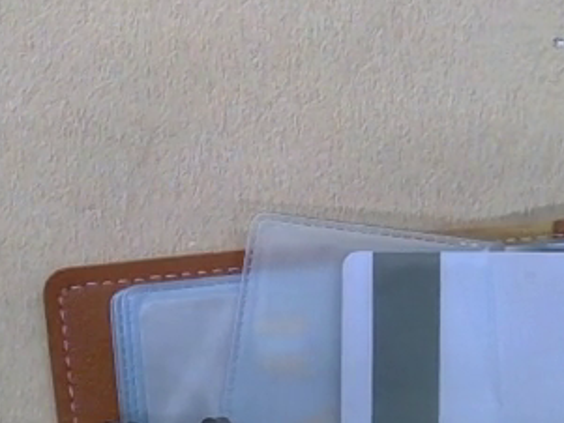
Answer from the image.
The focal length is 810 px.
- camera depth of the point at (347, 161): 6.4 inches
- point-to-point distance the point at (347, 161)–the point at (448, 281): 1.2 inches
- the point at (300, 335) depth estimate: 6.1 inches
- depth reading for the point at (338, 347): 6.1 inches
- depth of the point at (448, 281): 6.1 inches
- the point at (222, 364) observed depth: 6.0 inches
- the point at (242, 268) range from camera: 6.1 inches
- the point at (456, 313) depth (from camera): 6.1 inches
